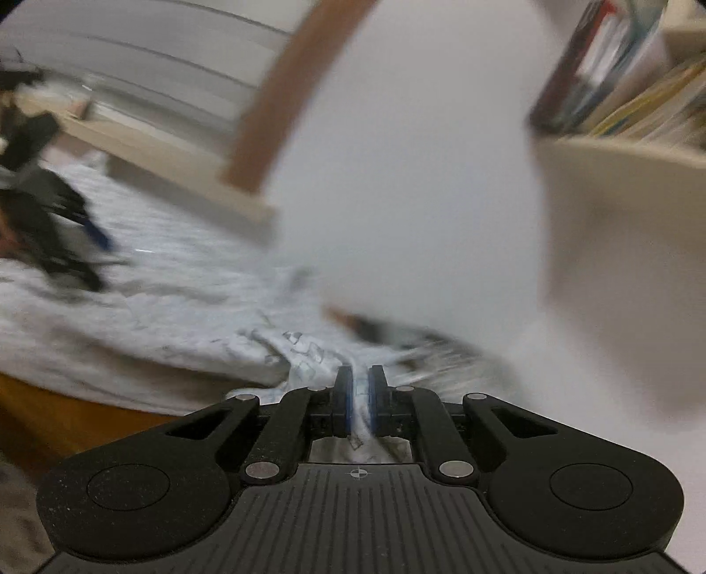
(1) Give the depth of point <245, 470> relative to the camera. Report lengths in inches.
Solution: The depth is 2.1 in.
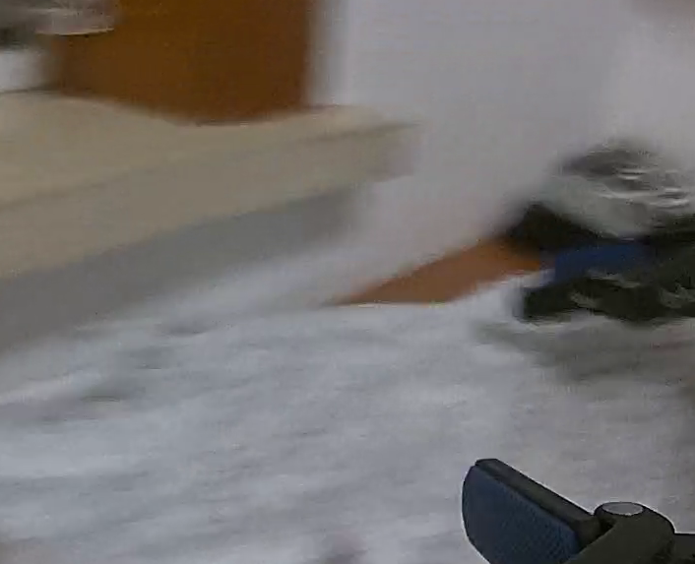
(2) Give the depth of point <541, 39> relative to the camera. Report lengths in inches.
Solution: The depth is 22.3 in.
